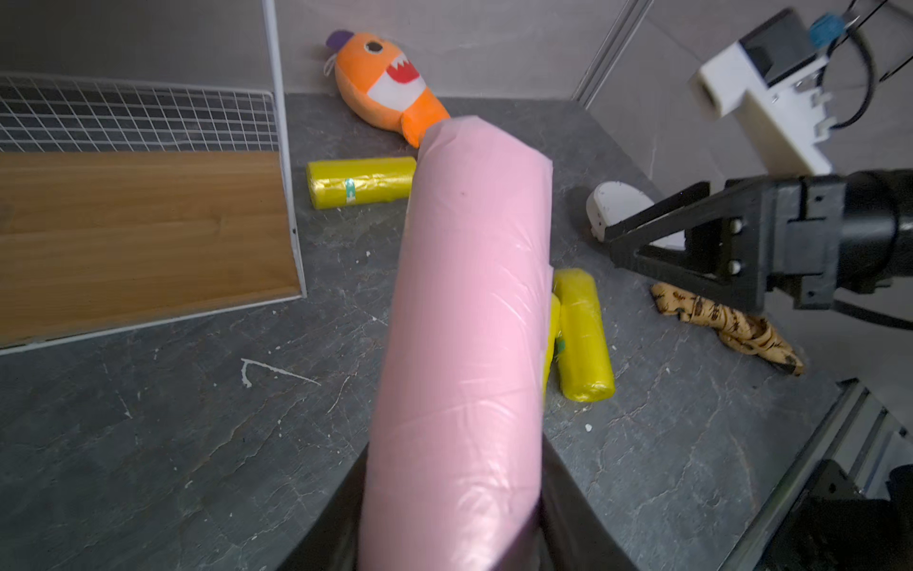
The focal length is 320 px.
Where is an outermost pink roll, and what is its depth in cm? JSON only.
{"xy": [454, 447], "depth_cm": 6.5}
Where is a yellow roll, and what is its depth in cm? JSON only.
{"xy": [359, 181], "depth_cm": 37.4}
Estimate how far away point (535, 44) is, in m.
0.64
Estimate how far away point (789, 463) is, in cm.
39.8
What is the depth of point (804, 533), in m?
0.34
